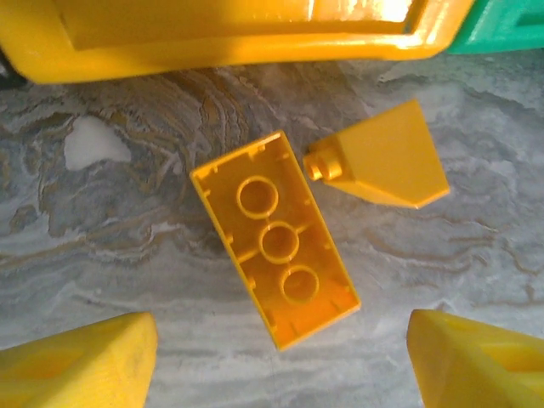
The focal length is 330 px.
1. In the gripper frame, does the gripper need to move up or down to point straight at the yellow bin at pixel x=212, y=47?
Up
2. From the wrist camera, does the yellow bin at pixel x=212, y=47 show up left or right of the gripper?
Left
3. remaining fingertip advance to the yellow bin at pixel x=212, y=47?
Approx. 0.027 m
